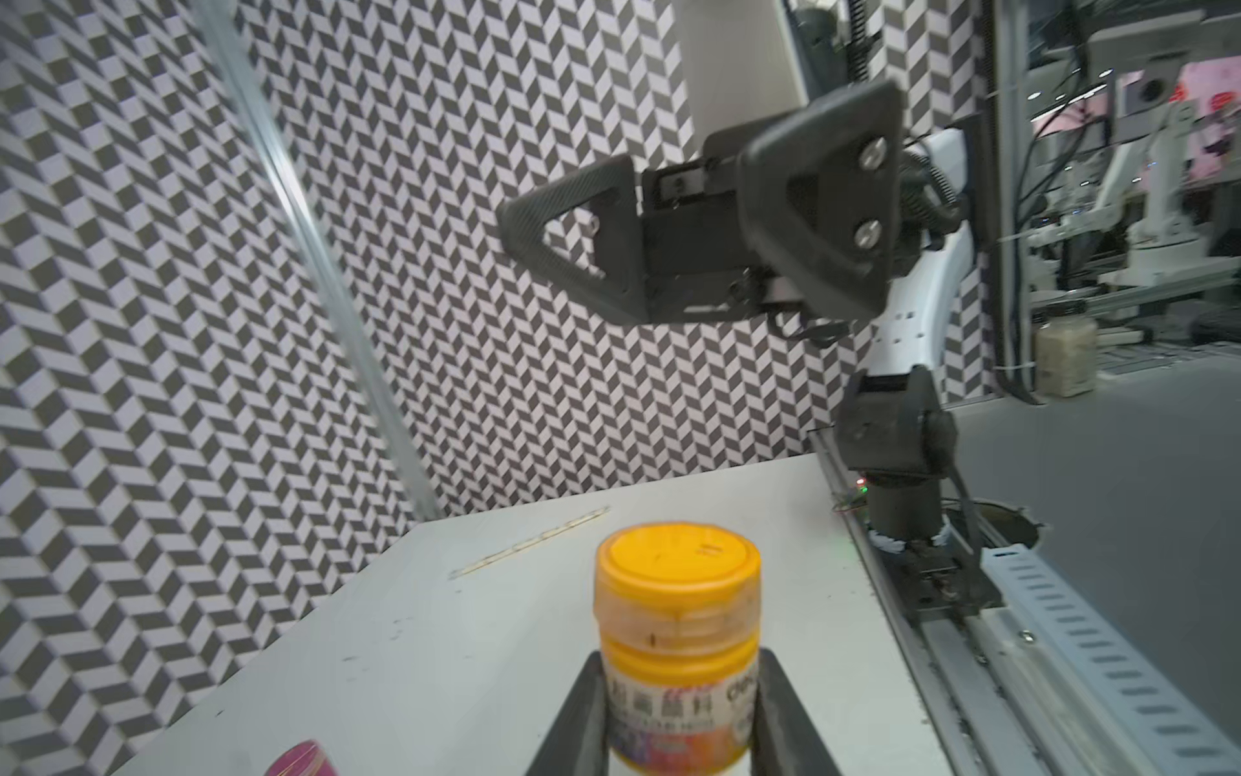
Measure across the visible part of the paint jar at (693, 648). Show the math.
True span ≈ 2.8 cm
Opposite edges: (601, 648), (758, 648)
Span in the image = 758 - 601 = 157 px
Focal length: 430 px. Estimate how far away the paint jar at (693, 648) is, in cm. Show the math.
Distance = focal length * true span / span in the image = 430 * 2.8 / 157 = 7.7 cm
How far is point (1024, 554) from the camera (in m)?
0.350
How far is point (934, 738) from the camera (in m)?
0.251
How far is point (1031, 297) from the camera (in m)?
0.551
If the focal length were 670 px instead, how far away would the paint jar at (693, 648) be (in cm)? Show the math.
Distance = focal length * true span / span in the image = 670 * 2.8 / 157 = 11.9 cm
